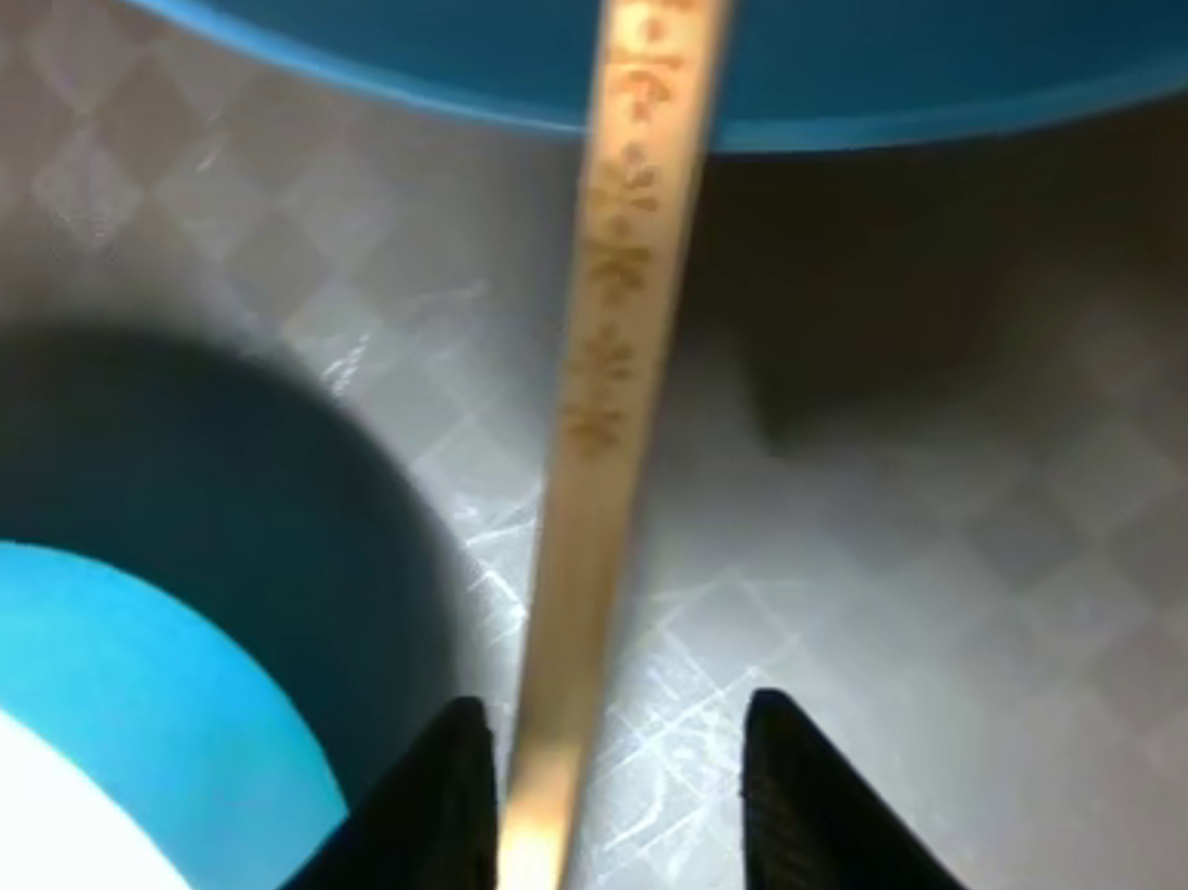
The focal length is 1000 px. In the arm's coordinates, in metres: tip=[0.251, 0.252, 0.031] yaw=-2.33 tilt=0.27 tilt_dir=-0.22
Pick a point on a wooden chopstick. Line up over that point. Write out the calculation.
Wooden chopstick: pixel (621, 271)
Going straight down, the gripper lands at: (593, 780)
Offset right in the image ≈ 0.004 m
Offset up in the image ≈ 0.049 m
Image right, in the arm's axes = (cos(yaw), sin(yaw)) = (cos(-2.33), sin(-2.33)) = (-0.688, -0.725)
Image up, in the arm's axes = (-sin(yaw), cos(yaw)) = (0.725, -0.688)
Move = offset right × image right + offset up × image up = 0.004 × (-0.688, -0.725) + 0.049 × (0.725, -0.688) = (0.033, -0.037) m
Goal = tip + move = (0.251, 0.252) + (0.033, -0.037) = (0.284, 0.215) m
Length of the move = √(0.033² + (-0.037)²) = 0.050 m
Lined up already (within 0.02 m)? 0.050 ≥ 0.02, so no
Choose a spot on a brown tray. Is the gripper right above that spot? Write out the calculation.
Brown tray: pixel (1097, 486)
Going straight down, the gripper lands at: (593, 780)
Offset right in the image ≈ 0.056 m
Offset up in the image ≈ 0.021 m
Image right, in the arm's axes = (cos(yaw), sin(yaw)) = (cos(-2.33), sin(-2.33)) = (-0.688, -0.725)
Image up, in the arm's axes = (-sin(yaw), cos(yaw)) = (0.725, -0.688)
Move = offset right × image right + offset up × image up = 0.056 × (-0.688, -0.725) + 0.021 × (0.725, -0.688) = (-0.023, -0.055) m
Goal = tip + move = (0.251, 0.252) + (-0.023, -0.055) = (0.228, 0.197) m
Length of the move = √((-0.023)² + (-0.055)²) = 0.060 m
Lined up (within 0.02 m)? 0.060 ≥ 0.02, so no
